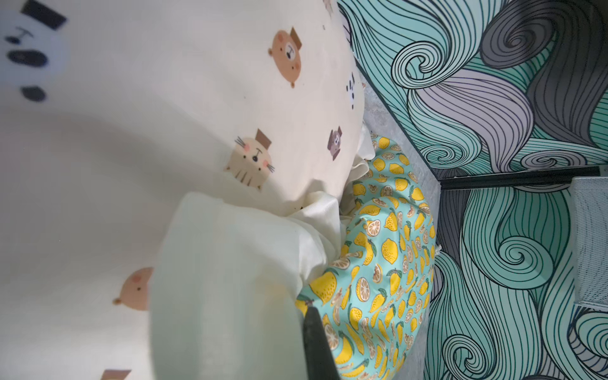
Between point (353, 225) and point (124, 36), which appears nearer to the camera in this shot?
point (124, 36)

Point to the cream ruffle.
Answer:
(237,279)

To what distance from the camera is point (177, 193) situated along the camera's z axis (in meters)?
0.105

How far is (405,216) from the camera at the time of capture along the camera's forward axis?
0.270 metres

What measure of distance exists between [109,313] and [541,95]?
0.694 m

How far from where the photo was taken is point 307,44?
0.492 ft

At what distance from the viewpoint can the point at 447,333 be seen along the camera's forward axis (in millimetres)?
637

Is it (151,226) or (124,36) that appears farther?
(151,226)

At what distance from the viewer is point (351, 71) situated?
220 millimetres

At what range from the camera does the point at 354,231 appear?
0.214 metres

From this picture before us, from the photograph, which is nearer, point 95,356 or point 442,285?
point 95,356

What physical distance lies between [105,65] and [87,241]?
0.218ft

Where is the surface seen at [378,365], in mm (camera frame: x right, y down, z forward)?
(79, 165, 215)

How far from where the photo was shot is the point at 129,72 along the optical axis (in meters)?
0.084

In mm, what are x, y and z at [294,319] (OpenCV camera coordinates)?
(-2, 46, 82)

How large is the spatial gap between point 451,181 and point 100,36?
2.998ft

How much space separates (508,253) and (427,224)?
518 mm

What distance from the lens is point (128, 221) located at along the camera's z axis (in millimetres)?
96
